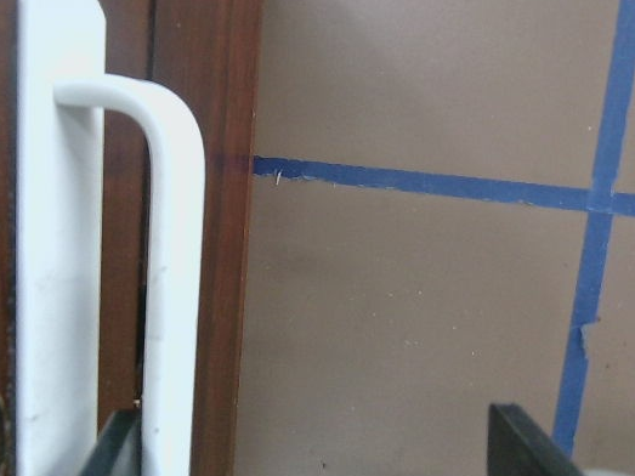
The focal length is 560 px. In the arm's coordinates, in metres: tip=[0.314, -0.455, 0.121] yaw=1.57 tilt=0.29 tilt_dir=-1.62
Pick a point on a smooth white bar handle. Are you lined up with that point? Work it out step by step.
Smooth white bar handle: pixel (64, 88)
Spot straight below the gripper: (366, 311)
Gap right in the picture ~ -0.044 m
Gap up in the picture ~ 0.089 m
Picture right, in the arm's axes = (cos(yaw), sin(yaw)) = (cos(1.57), sin(1.57)) = (0.001, 1.000)
Picture up, in the arm's axes = (-sin(yaw), cos(yaw)) = (-1.000, 0.001)
Move = gap right * picture right + gap up * picture up = -0.044 * (0.001, 1.000) + 0.089 * (-1.000, 0.001) = (-0.089, -0.044) m
Target = tip + move = (0.314, -0.455) + (-0.089, -0.044) = (0.225, -0.499) m
Distance to move = sqrt((-0.089)**2 + (-0.044)**2) = 0.099 m
Lined up (within 0.02 m)? 0.099 >= 0.02, so no
